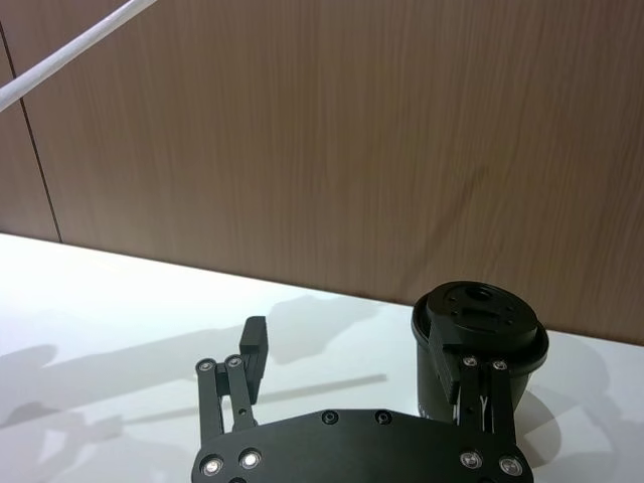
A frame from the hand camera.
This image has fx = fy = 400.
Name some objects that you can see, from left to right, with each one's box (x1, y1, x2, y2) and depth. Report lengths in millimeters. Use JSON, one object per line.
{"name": "white pole", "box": [0, 0, 157, 113], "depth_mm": 201}
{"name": "black coffee cup", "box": [412, 282, 548, 422], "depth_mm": 259}

